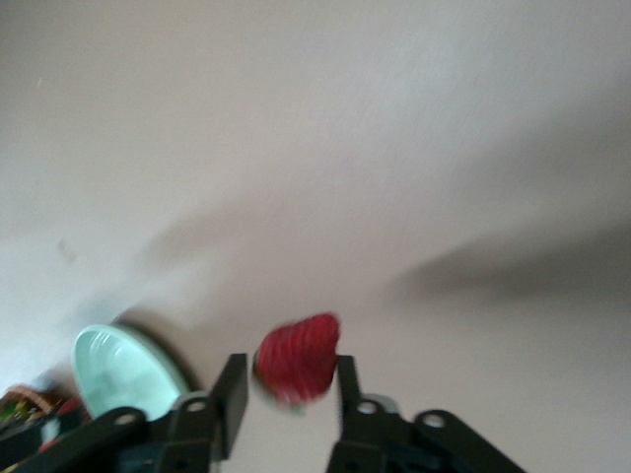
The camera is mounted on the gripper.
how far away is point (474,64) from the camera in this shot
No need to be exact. ~0.20m
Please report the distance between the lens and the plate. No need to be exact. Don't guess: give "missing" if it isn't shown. ~0.48m
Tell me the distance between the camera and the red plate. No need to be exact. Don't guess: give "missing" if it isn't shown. missing
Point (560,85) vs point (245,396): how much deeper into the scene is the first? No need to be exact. ~0.03m
